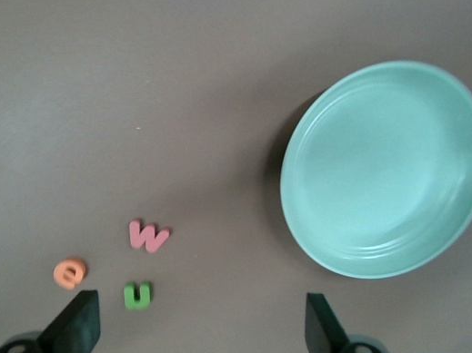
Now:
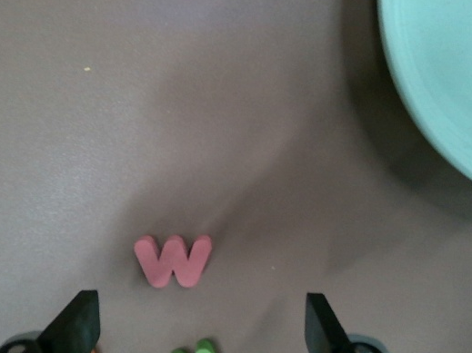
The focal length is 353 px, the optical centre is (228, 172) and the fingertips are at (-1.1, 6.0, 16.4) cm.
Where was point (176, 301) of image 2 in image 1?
[140, 257]
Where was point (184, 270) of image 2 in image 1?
[151, 243]
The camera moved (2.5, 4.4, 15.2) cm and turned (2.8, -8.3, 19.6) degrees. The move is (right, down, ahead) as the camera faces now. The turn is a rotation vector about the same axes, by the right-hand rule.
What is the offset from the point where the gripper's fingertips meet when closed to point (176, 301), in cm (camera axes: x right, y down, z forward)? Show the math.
Match in image 1: (140, 257)
Lens distortion: small
With the camera's turn undone = (140, 257) rotated by (-2.8, 8.3, -19.6) degrees = (227, 289)
Disparity in x = 227 - 176 = 51 px
Pixels from centre = 227 - 228 = -1 px
Depth = (focal length · move right - pixels from centre · move ahead) / disparity = (353 · 2.5 - (-1) · 15.2) / 51 = (882.5 - (-15.2)) / 51 = 897.7 / 51 = 17.6 cm
Right of the camera = (x - centre x) · depth / focal length = (176 - 228) · 17.6 / 353 = -2.6 cm
Down from the camera = (y - centre y) · depth / focal length = (301 - 172) · 17.6 / 353 = 6.4 cm
From the fingertips = (right, down, depth) - fingertips = (-2.6, 6.4, 17.6) - (-1.1, 6.0, 16.4) = (-1.5, 0.4, 1.2) cm
Between the fingers? maybe
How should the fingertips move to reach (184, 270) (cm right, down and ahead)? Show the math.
Match in image 1: (151, 243)
Lens distortion: small
With the camera's turn undone = (151, 243) rotated by (-2.8, 8.3, -19.6) degrees = (233, 273)
Disparity in x = 233 - 184 = 49 px
Pixels from centre = 233 - 228 = 5 px
Depth = (focal length · move right - pixels from centre · move ahead) / disparity = (353 · 2.5 - 5 · 15.2) / 49 = (882.5 - 76) / 49 = 806.5 / 49 = 16.5 cm
Right of the camera = (x - centre x) · depth / focal length = (184 - 228) · 16.5 / 353 = -2.1 cm
Down from the camera = (y - centre y) · depth / focal length = (270 - 172) · 16.5 / 353 = 4.6 cm
From the fingertips = (right, down, depth) - fingertips = (-2.1, 4.6, 16.5) - (-1.1, 6.0, 16.4) = (-1.0, -1.4, 0.1) cm
Between the fingers? maybe
